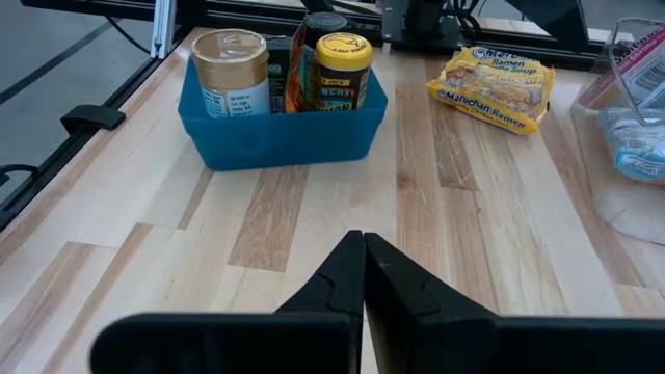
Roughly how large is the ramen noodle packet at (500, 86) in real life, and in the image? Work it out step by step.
Physical span: about 12.8 cm
Endpoints: (445, 66), (547, 104)
Span in the image = sqrt((547 - 445)^2 + (104 - 66)^2) = 109 px
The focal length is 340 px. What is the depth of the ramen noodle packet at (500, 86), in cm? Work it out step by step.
Distance from the camera = focal length * physical span / span in the image = 340 * 12.8 / 109 = 39.9 cm
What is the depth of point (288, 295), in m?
0.250
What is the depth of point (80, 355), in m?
0.214
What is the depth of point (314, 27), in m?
0.313
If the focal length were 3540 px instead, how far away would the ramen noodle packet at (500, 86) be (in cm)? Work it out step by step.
Distance from the camera = focal length * physical span / span in the image = 3540 * 12.8 / 109 = 415.7 cm
